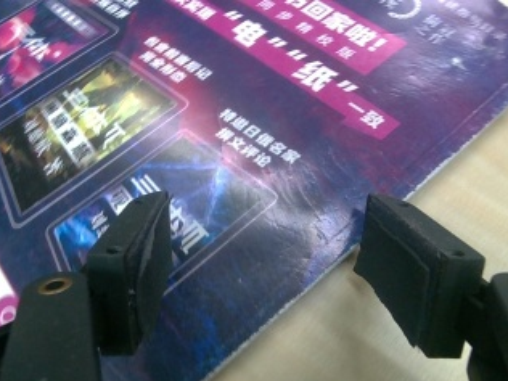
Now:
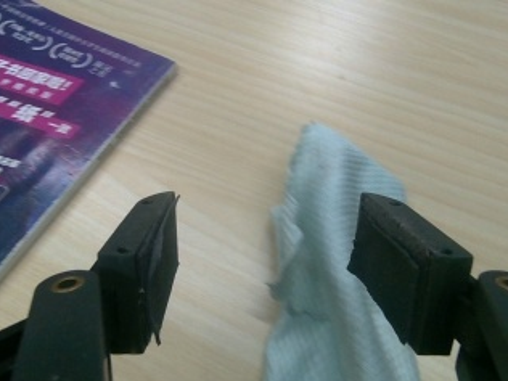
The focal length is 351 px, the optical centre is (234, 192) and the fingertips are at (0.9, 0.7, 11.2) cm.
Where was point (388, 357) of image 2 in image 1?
out of view
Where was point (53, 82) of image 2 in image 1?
[358, 34]
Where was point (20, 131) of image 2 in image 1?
[302, 102]
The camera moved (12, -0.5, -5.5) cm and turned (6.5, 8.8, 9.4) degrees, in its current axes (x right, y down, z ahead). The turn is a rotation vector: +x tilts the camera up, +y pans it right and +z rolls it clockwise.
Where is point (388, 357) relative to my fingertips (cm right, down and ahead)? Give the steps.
In image 1: out of view, so can't triangulate
Estimated depth ≈ 14.0 cm
Right of the camera = (x - centre x) * depth / focal length = (388 - 234) * 14.0 / 351 = 6.1 cm
Down from the camera = (y - centre y) * depth / focal length = (357 - 192) * 14.0 / 351 = 6.6 cm
Offset = (right, down, depth) - fingertips = (6.1, 6.6, 14.0) - (0.9, 0.7, 11.2) = (5.2, 5.9, 2.8) cm
Is that point where the fingertips would close? no
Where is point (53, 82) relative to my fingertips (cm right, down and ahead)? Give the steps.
In image 1: (358, 34)
Lens distortion: small
Corrected for the turn = (358, 34) rotated by (-6.5, -8.8, -9.4) degrees = (274, 72)
Disparity in x = 274 - 53 = 221 px
Pixels from centre = 274 - 234 = 40 px
Depth = (focal length * move right - pixels from centre * move ahead) / disparity = (351 * 12 - 40 * (-5.5)) / 221 = (4212 - (-220)) / 221 = 4432 / 221 = 20.1 cm
Right of the camera = (x - centre x) * depth / focal length = (53 - 234) * 20.1 / 351 = -10.4 cm
Down from the camera = (y - centre y) * depth / focal length = (82 - 192) * 20.1 / 351 = -6.3 cm
Offset = (right, down, depth) - fingertips = (-10.4, -6.3, 20.1) - (0.9, 0.7, 11.2) = (-11.3, -7.0, 8.9) cm
Is that point where the fingertips would close? no
